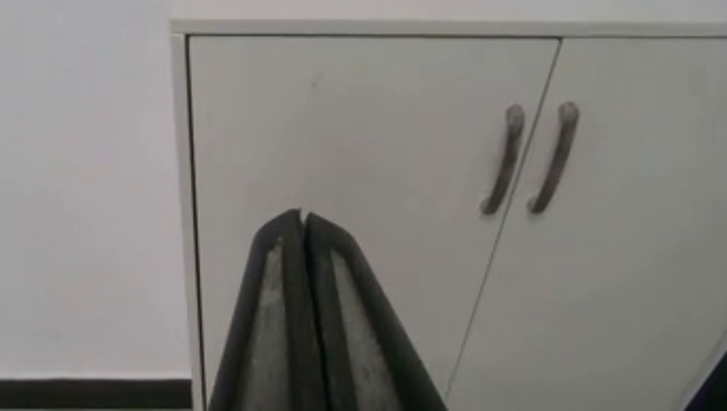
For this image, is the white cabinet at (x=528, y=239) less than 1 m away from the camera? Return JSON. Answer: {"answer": true}
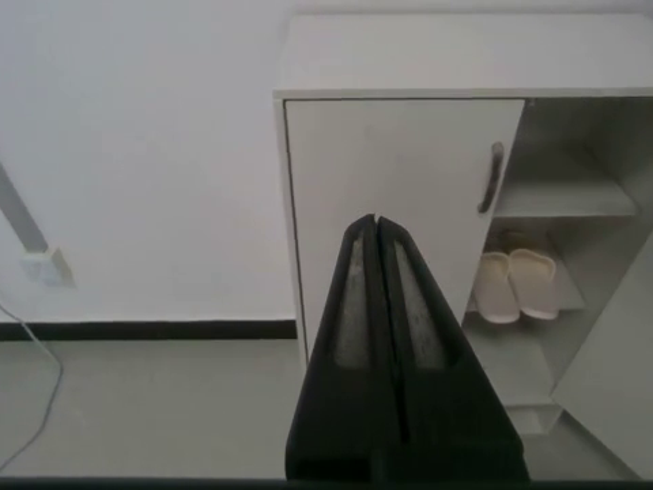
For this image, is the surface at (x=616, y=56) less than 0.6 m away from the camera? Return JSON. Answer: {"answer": true}
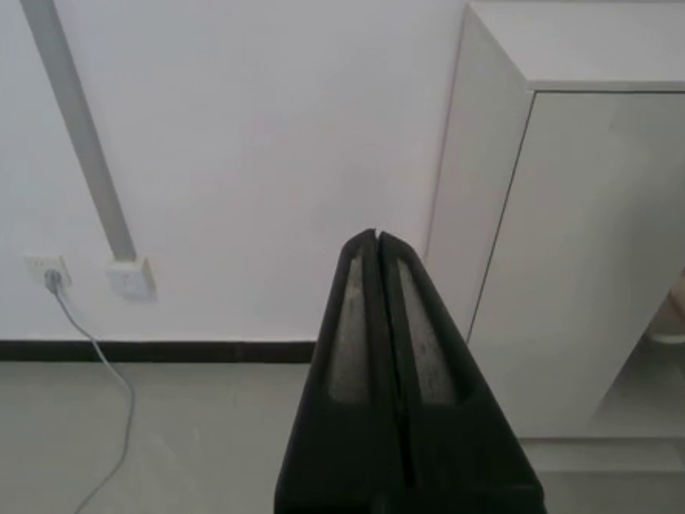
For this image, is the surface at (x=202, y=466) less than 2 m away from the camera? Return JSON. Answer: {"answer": true}
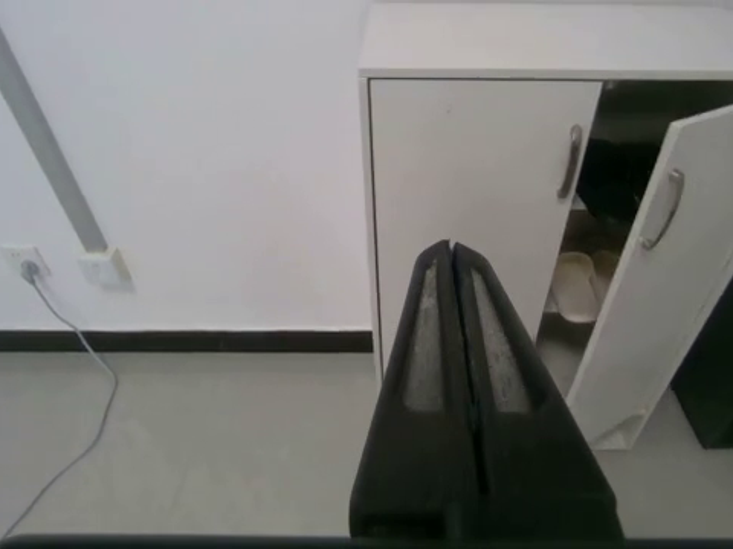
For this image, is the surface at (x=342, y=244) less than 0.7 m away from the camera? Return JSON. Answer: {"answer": false}
